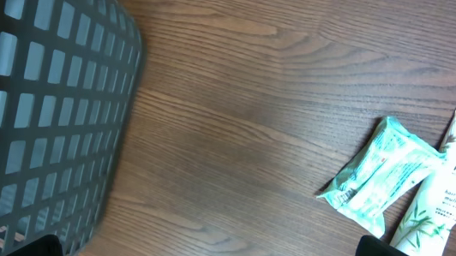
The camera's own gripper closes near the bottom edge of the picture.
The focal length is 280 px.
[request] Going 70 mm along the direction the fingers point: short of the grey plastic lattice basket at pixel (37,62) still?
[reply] yes
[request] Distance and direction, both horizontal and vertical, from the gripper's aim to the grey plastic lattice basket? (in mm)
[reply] left by 117 mm, up by 44 mm
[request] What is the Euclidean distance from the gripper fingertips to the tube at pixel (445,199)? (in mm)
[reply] 351 mm
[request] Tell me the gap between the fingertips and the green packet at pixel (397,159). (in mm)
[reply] 307 mm
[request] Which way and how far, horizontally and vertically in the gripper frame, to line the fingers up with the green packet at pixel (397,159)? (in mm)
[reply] right by 218 mm, down by 70 mm
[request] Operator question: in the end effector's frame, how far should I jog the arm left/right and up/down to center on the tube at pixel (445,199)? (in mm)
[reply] right by 275 mm, down by 113 mm
